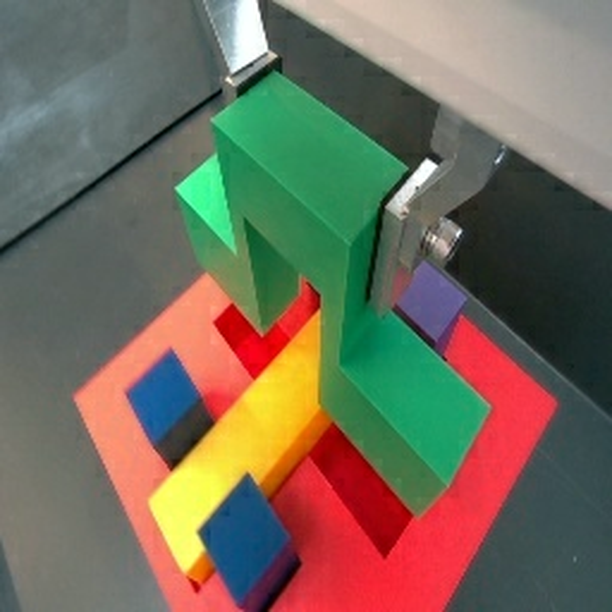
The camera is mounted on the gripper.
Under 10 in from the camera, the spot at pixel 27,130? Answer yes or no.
no
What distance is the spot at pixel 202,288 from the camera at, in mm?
290 mm
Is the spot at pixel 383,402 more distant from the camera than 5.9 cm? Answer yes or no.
yes
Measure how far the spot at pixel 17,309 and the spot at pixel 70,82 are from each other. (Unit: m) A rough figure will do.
0.20 m
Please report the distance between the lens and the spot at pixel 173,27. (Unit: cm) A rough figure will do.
46 cm
